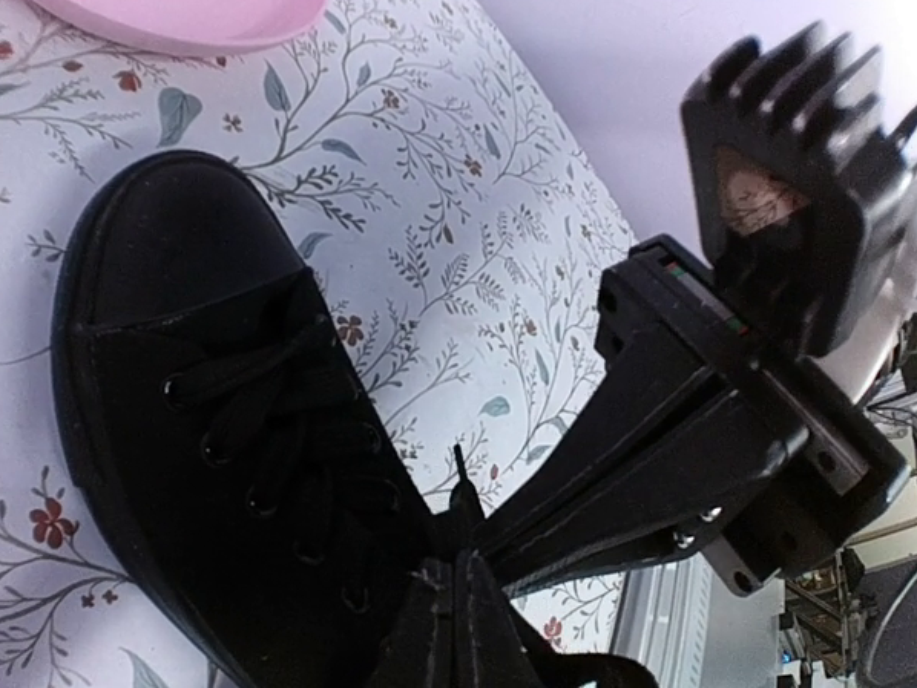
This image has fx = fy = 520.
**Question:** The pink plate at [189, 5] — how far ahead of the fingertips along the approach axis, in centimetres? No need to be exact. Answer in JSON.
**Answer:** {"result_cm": 17}

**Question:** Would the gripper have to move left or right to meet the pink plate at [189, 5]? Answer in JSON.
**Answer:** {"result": "left"}

